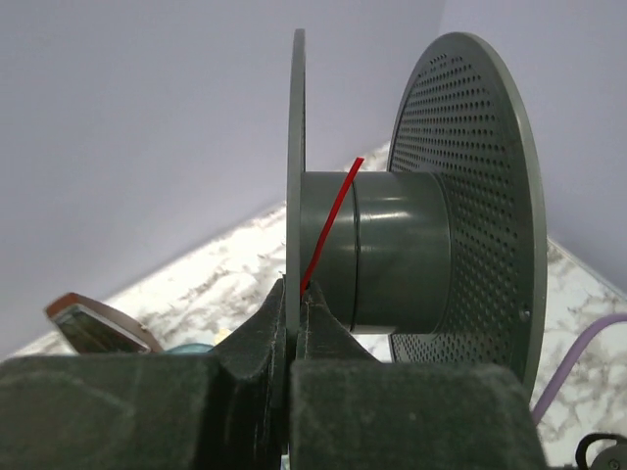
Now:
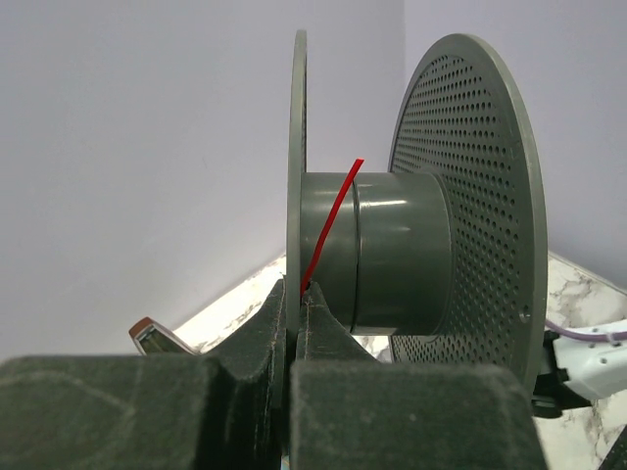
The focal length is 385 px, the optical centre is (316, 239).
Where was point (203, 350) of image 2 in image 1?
[152, 322]
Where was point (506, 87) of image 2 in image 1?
moved
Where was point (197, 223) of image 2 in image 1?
[153, 171]
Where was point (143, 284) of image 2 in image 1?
[77, 241]
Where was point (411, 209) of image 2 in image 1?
moved
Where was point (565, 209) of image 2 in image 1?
[607, 212]
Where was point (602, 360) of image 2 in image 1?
out of view
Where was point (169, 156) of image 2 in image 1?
[114, 76]
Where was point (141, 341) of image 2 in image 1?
[61, 324]
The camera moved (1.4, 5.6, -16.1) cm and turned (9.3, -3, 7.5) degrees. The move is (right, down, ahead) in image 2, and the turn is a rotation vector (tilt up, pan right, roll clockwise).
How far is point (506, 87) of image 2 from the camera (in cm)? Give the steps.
Match in image 1: it moved, so can't triangulate
Estimated depth ≈ 11.9 cm
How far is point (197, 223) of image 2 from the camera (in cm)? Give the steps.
Match in image 1: (153, 171)
Lens distortion: small
Corrected for the turn = (153, 171) rotated by (-9.3, 3, -7.5) degrees = (175, 255)
Disparity in y = 255 - 223 = 32 px
Pixels from centre = 255 - 239 = 16 px
Depth = (focal length · move down - pixels from centre · move ahead) / disparity = (385 · 5.6 - 16 · (-16.1)) / 32 = (2156 - (-257.6)) / 32 = 2413.6 / 32 = 75.4 cm
